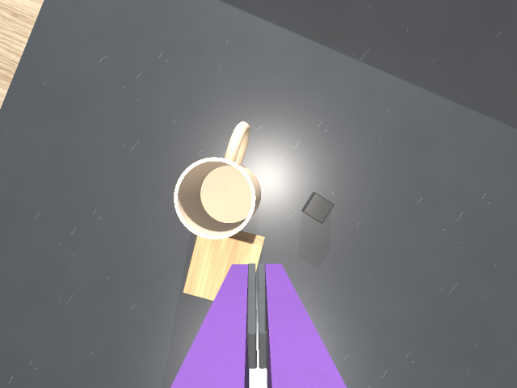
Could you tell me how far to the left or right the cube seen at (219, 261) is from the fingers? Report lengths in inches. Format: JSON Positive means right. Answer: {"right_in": -1.3}
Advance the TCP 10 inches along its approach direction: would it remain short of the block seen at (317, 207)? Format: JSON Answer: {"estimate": false}
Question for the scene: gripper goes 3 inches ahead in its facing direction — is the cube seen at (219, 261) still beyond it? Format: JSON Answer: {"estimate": true}
